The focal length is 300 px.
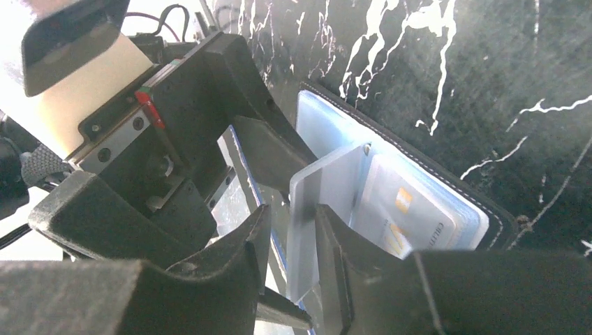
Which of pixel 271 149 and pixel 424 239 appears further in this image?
pixel 271 149

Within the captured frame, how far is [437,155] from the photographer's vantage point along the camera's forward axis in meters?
0.131

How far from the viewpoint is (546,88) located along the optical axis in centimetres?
9.1

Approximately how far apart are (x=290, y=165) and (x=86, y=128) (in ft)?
0.339

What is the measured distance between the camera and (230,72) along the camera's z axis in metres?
0.154

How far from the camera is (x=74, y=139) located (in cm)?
12.0

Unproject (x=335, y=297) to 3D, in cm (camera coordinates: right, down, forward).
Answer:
(1.1, 3.7, 8.7)

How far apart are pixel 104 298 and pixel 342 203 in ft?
0.474

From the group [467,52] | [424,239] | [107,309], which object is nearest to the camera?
[107,309]

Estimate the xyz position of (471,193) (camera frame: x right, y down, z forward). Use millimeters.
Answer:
(70, 9, 120)

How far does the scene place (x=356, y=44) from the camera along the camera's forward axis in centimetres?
16.5

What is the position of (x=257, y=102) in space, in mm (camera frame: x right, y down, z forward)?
(-21, -38, 167)

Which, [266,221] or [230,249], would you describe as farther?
[266,221]

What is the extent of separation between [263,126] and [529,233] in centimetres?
12.7

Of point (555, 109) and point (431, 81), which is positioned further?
point (431, 81)

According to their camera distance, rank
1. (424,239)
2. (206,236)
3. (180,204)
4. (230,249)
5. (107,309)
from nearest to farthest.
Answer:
1. (107,309)
2. (230,249)
3. (424,239)
4. (180,204)
5. (206,236)

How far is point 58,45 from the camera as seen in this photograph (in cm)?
10.1

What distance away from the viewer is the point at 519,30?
95 millimetres

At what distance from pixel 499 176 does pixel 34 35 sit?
15.8 cm

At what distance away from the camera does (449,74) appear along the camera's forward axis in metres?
0.119

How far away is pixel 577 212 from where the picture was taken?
0.295ft

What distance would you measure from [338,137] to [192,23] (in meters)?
0.502

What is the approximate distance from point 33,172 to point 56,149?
0.064 meters
